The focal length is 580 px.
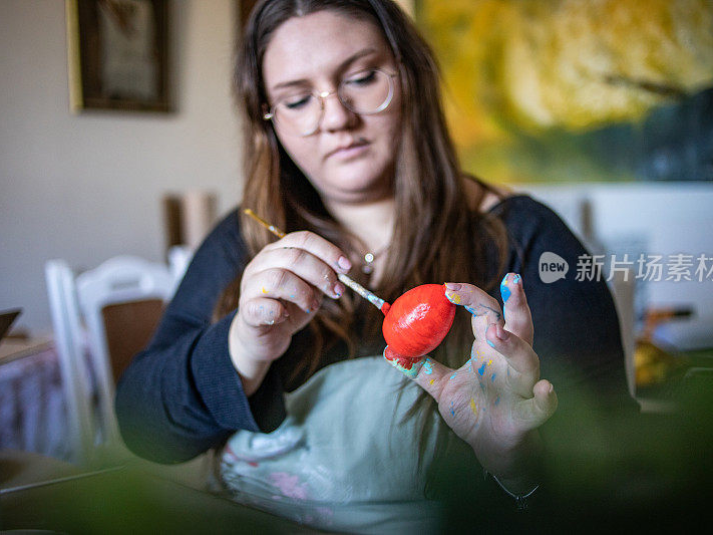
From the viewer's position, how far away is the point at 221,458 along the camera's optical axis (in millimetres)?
533

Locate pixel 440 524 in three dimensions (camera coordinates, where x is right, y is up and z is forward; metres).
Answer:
(0.05, -0.14, 0.32)

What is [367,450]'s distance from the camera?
410 millimetres

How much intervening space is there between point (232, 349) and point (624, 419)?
294 mm

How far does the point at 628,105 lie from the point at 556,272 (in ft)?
5.52

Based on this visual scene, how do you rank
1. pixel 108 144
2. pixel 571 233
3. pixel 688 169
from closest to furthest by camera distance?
pixel 571 233 < pixel 108 144 < pixel 688 169

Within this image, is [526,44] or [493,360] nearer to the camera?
[493,360]

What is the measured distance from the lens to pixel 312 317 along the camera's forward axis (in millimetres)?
446

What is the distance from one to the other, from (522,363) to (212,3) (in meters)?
0.78

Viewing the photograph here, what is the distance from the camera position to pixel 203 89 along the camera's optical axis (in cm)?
90

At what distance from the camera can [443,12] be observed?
2.21m

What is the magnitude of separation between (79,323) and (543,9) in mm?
1809

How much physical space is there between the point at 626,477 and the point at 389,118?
0.29 m

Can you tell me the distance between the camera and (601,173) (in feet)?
6.63

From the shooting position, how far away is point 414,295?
329mm

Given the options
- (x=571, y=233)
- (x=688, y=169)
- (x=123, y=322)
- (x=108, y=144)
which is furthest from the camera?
(x=688, y=169)

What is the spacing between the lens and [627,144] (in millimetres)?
1944

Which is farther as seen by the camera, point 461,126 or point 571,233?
point 461,126

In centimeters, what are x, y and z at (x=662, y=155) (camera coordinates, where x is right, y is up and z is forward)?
(97, 36, 185)

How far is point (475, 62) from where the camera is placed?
2.18 metres

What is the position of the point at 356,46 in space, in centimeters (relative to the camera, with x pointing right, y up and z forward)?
(0, 15, 40)

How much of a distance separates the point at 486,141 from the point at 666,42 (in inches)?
34.9

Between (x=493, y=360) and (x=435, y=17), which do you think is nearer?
(x=493, y=360)
